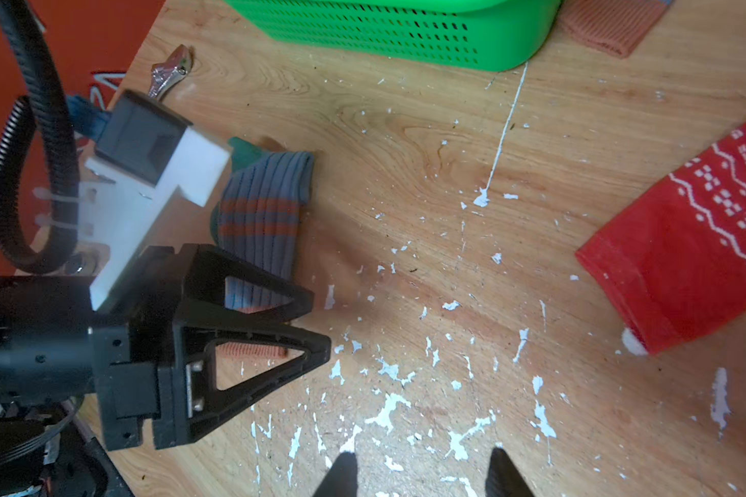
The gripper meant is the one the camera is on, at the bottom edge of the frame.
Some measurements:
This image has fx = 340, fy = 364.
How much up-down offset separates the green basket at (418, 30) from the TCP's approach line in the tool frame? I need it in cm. Up: 12.4 centimetres
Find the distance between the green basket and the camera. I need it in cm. 24.3 centimetres
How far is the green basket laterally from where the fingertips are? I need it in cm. Left: 0.6 centimetres
